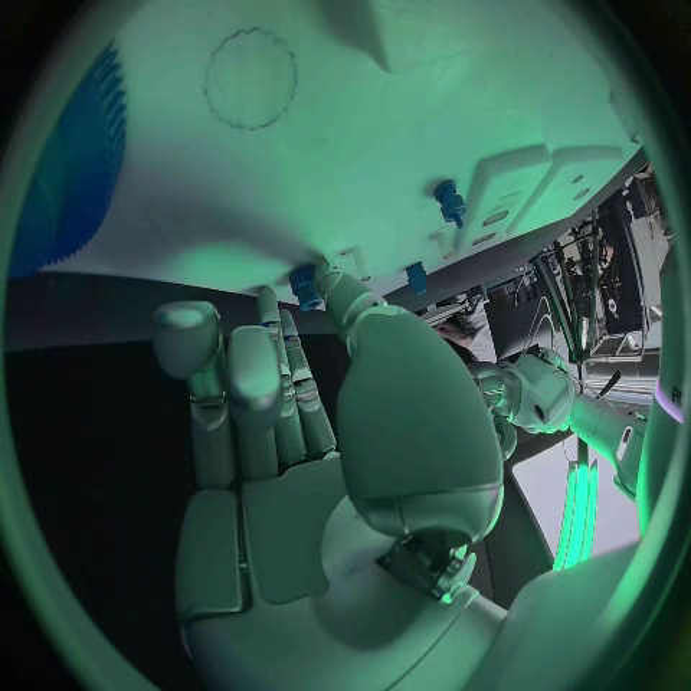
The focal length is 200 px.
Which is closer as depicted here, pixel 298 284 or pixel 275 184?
pixel 275 184

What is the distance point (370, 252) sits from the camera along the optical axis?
0.456ft

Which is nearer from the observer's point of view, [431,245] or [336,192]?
[336,192]

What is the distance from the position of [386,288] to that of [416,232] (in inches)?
4.40

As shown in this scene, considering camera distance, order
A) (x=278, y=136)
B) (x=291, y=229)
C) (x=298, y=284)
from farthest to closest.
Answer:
1. (x=298, y=284)
2. (x=291, y=229)
3. (x=278, y=136)

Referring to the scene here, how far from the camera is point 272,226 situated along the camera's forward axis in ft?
0.268

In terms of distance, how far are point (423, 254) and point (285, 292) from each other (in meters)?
0.132

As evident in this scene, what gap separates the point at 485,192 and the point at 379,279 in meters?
0.129

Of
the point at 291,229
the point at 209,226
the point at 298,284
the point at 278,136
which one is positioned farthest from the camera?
the point at 298,284

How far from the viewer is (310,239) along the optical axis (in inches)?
3.99

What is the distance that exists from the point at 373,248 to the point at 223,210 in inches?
4.00

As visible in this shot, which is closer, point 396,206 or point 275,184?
point 275,184

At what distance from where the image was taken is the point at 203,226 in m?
0.063

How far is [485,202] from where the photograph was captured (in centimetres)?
9.1

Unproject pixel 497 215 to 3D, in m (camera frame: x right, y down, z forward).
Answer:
(0.123, -0.082, 0.109)

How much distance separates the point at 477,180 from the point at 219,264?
0.490ft

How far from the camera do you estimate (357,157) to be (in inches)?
2.39

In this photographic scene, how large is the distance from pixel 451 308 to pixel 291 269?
155.6 cm

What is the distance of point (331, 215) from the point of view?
8.9 centimetres

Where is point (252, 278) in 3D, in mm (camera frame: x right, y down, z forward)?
(-57, -35, 116)

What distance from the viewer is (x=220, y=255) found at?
3.30 inches

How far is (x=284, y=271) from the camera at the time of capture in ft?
0.404

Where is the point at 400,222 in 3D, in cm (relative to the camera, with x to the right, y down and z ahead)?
(3.9, -6.3, 11.2)
